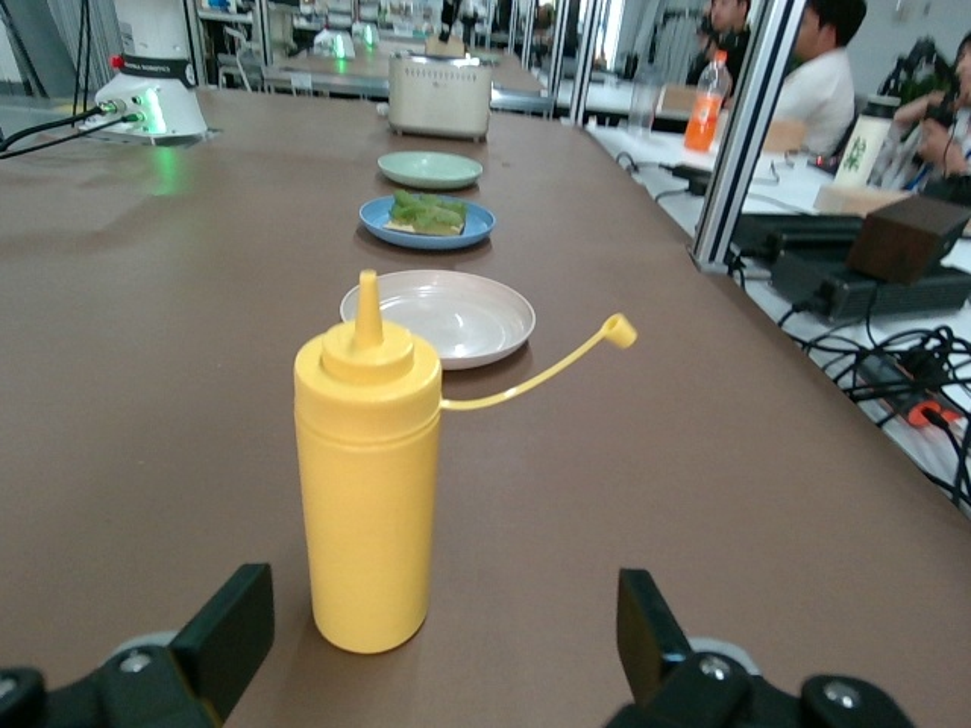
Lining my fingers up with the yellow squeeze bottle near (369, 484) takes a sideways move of 3.8 cm to the left.
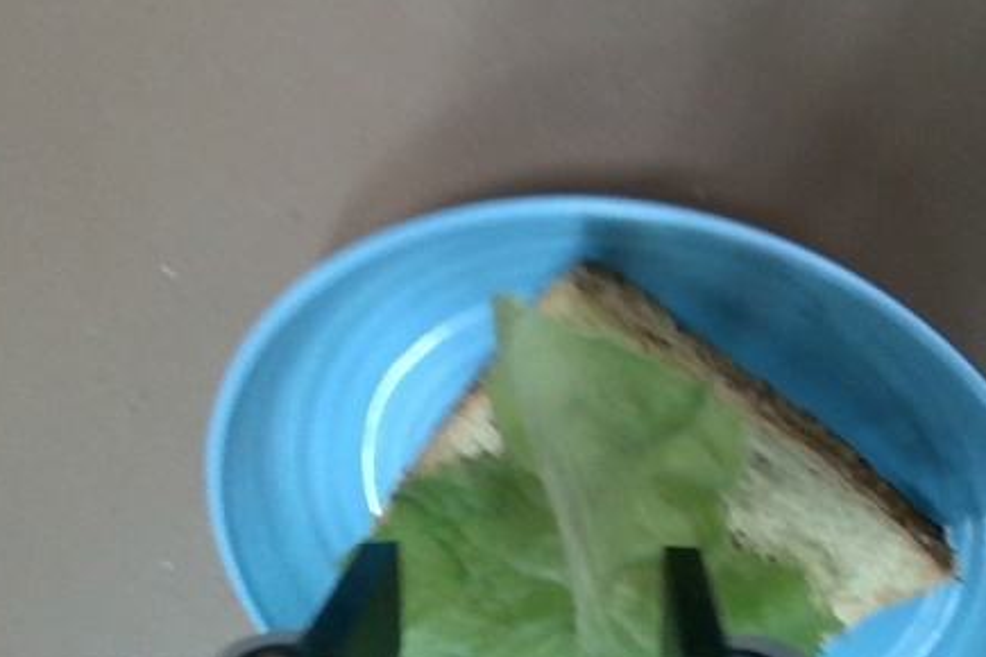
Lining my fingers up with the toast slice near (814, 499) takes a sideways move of 6.0 cm to the right.
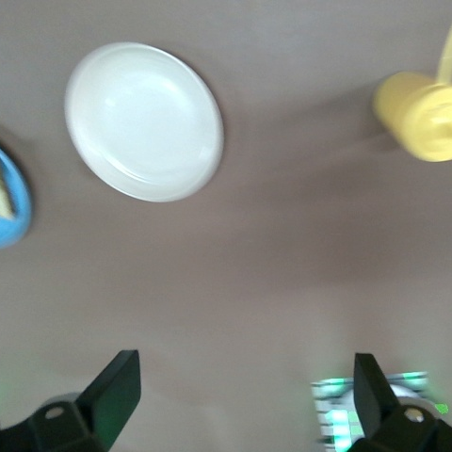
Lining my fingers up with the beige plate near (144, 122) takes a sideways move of 15.9 cm to the left.
